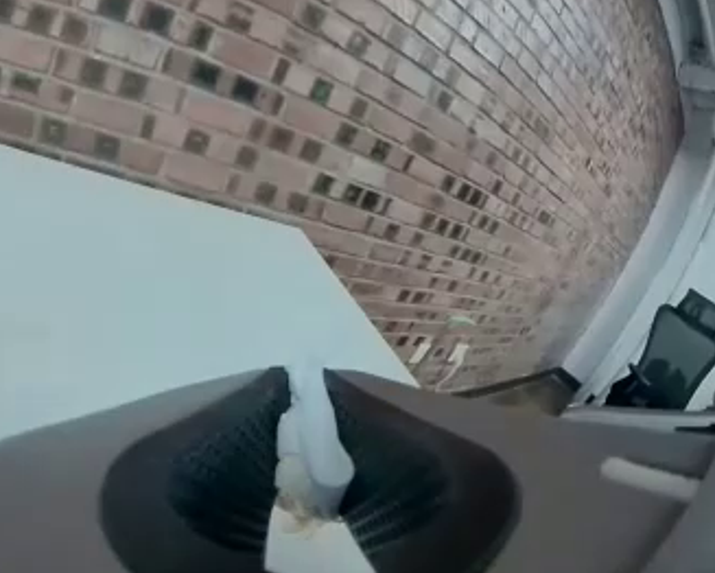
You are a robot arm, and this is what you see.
Relative to the camera, the spot at (554, 49) sits at a depth of 31.5 inches.
The depth at the spot at (248, 351) is 13.1 inches.
The camera is separated from the spot at (49, 71) by 11.9 inches.
For the spot at (587, 333) versus the spot at (149, 173), closer to the camera is the spot at (149, 173).
The distance between the lens and the spot at (412, 12) is 21.3 inches.
The camera sees the spot at (311, 230) at a depth of 28.9 inches.
The vector from the spot at (149, 173) to the spot at (412, 12) has a length of 24.8 inches.
The distance separating the spot at (311, 230) and the spot at (554, 49) is roughly 36.9 inches.
